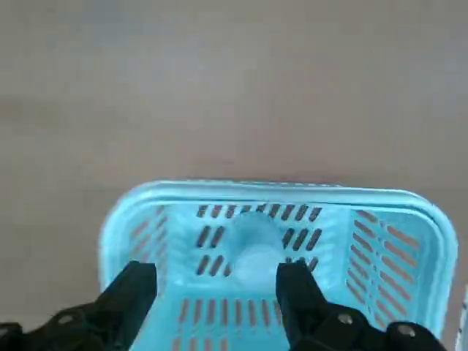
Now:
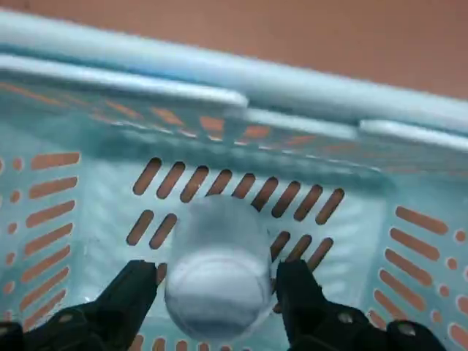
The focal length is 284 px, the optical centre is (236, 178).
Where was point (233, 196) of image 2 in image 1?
[257, 211]
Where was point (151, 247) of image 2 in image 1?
[212, 247]
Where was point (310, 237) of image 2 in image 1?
[306, 229]
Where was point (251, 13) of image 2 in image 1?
[254, 103]
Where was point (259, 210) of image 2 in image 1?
[273, 217]
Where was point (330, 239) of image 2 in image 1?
[319, 229]
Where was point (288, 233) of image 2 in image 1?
[292, 229]
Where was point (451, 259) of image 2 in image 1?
[378, 237]
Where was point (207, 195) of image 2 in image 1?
[241, 213]
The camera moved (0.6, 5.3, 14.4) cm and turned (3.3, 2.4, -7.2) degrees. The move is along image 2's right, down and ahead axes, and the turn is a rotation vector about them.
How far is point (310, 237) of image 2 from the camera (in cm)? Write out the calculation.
Match in image 1: (306, 229)
Lens distortion: small
Without the rotation = (306, 229) rotated by (-3.3, -2.4, 7.2) degrees = (286, 253)
Parallax in x = 286 − 310 = -24 px
Pixels from centre = 286 − 236 = 50 px
Depth = (focal length × move right − pixels from centre × move ahead) ÷ parallax = (284 × 0.6 − 50 × 14.4) ÷ (-24) = (170.4 − 720) ÷ (-24) = -549.6 ÷ (-24) = 22.9 cm
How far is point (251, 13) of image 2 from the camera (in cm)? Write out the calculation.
Match in image 1: (254, 103)
Lens distortion: small
Without the rotation = (254, 103) rotated by (-3.3, -2.4, 7.2) degrees = (250, 122)
Parallax in y = 122 − 13 = 109 px
Pixels from centre = 122 − 178 = -56 px
Depth = (focal length × move down − pixels from centre × move ahead) ÷ parallax = (284 × 5.3 − (-56) × 14.4) ÷ 109 = (1505.2 − (-806.4)) ÷ 109 = 2311.6 ÷ 109 = 21.2 cm
